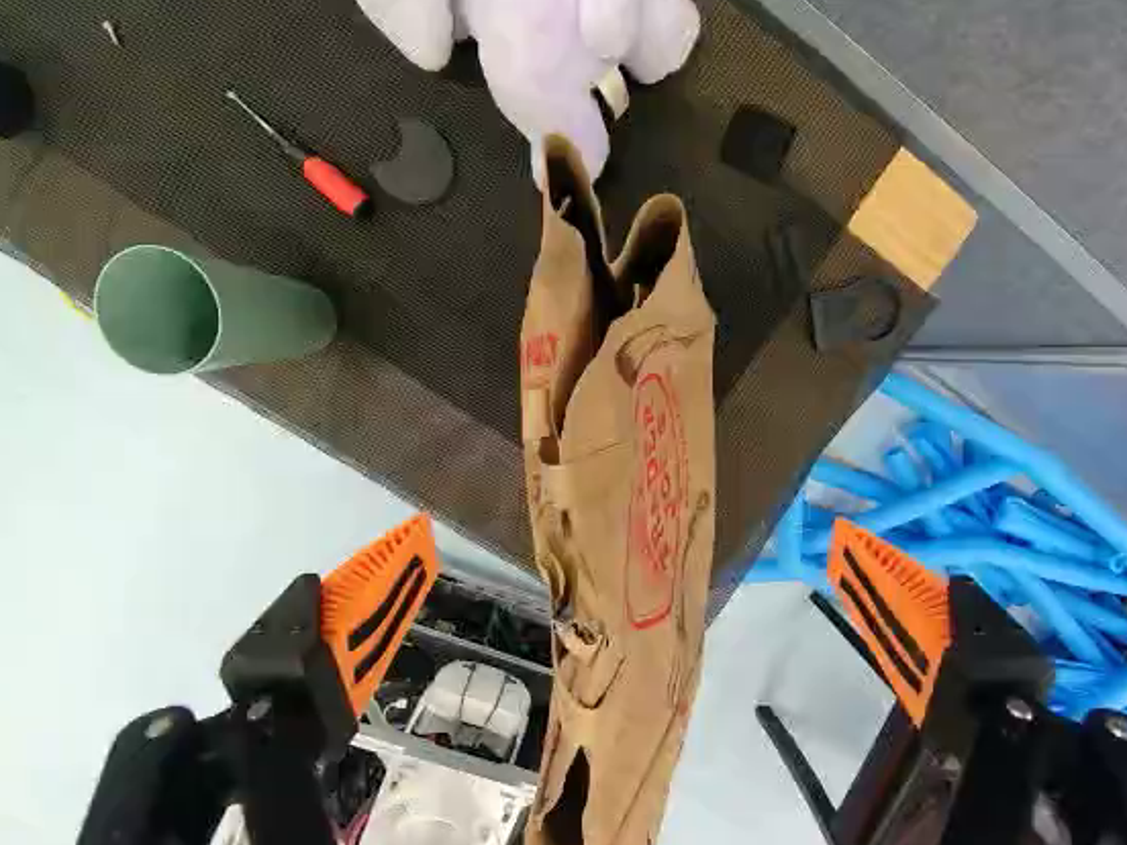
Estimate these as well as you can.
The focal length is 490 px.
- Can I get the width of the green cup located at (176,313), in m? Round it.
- About 0.08 m, judging by the image.
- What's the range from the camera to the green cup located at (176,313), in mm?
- Estimated at 378 mm.
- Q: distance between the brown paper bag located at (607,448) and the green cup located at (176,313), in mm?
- About 390 mm, straight-line.
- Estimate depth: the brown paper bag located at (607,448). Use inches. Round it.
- About 10 in from the camera.
